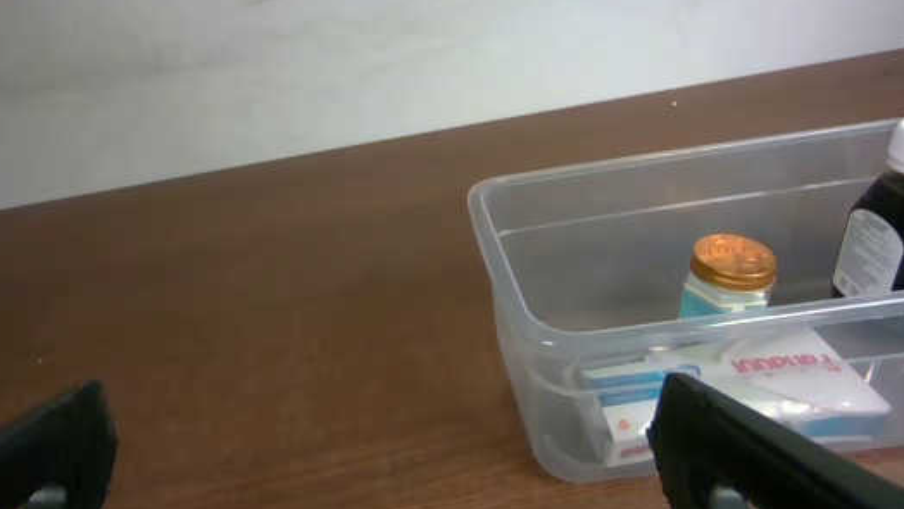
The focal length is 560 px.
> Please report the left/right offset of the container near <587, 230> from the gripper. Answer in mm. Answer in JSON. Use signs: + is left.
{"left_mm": -116}
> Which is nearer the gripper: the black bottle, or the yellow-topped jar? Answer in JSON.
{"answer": "yellow-topped jar"}
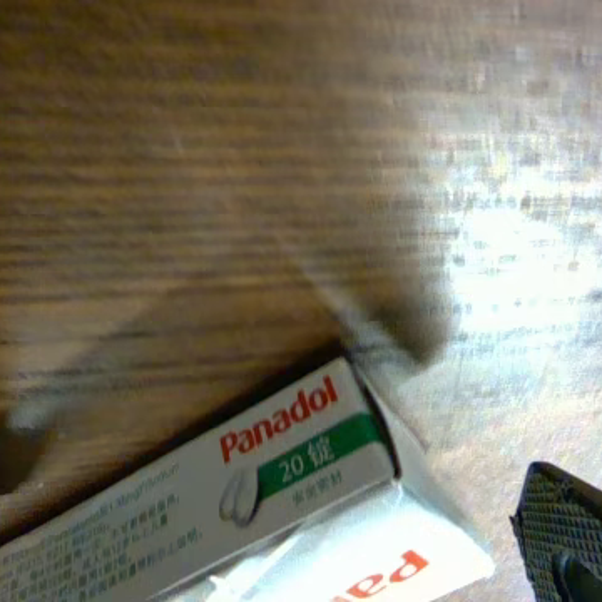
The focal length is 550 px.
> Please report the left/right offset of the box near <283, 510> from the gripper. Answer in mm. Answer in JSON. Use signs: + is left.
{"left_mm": -4}
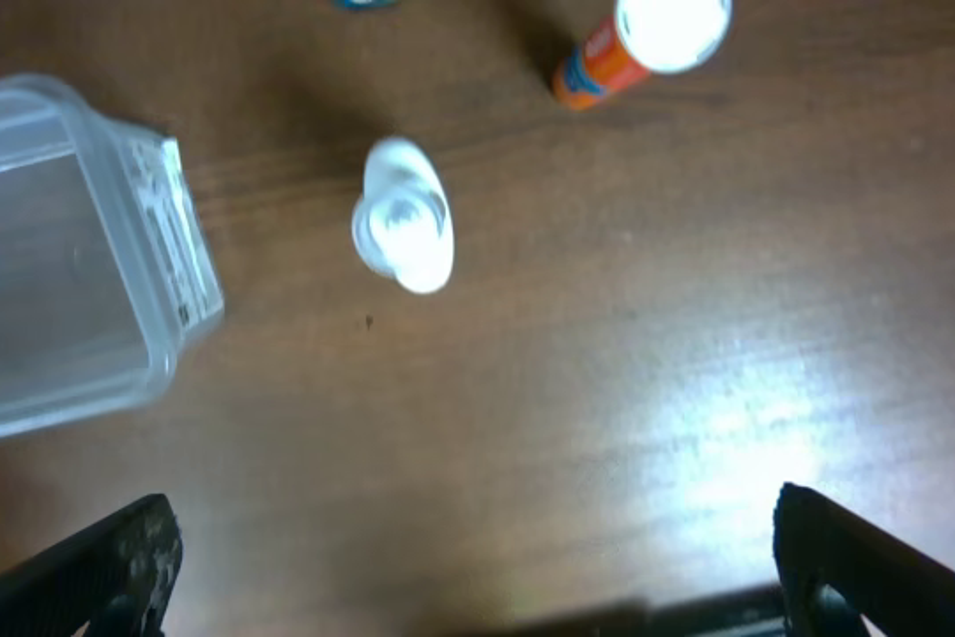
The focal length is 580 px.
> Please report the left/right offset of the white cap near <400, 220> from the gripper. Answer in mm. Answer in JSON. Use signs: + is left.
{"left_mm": 18}
